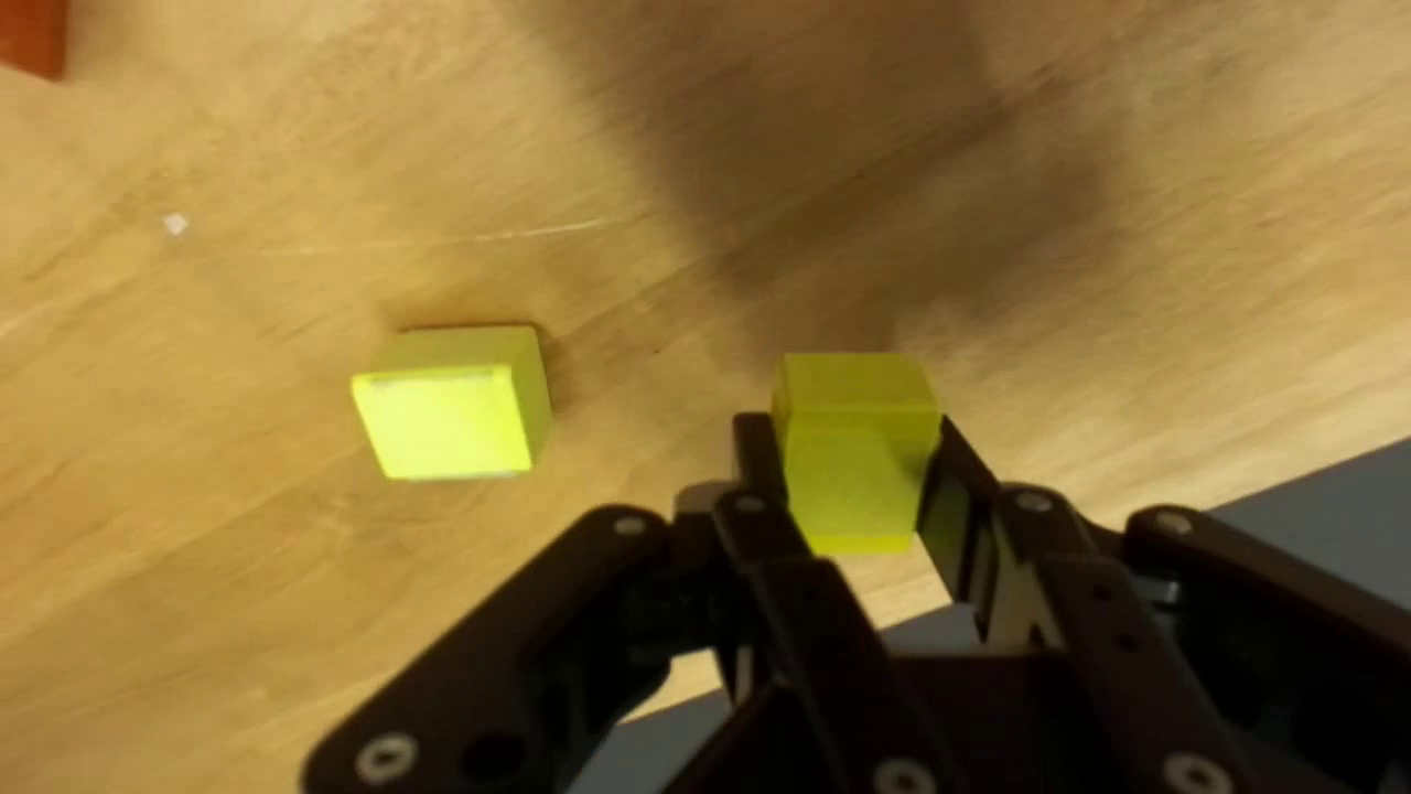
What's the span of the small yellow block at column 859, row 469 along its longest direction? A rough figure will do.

41 millimetres

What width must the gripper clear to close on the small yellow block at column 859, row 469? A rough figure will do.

29 millimetres

